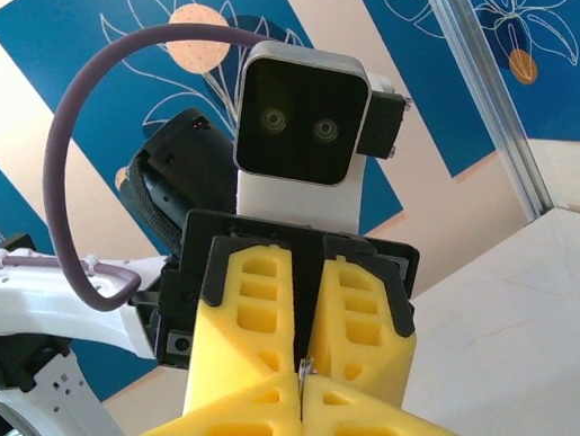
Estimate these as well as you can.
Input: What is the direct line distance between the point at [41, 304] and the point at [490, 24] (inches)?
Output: around 29.1 inches
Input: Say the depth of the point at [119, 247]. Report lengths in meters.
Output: around 0.773 meters
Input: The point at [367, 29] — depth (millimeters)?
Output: around 752 millimeters
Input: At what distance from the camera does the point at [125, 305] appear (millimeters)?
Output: around 289 millimeters
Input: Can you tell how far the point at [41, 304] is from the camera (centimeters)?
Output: around 34.3 centimeters
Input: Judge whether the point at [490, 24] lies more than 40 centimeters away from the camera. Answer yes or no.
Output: yes
